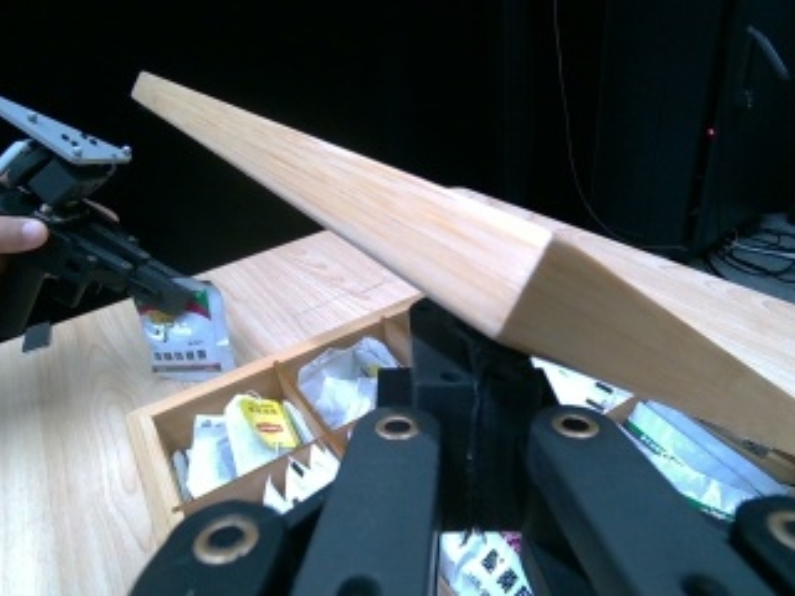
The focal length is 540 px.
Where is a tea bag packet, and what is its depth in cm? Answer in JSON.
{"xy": [192, 353], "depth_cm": 40.3}
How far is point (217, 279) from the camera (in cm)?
55.4
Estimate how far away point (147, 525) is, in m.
0.303
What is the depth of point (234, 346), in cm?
44.8
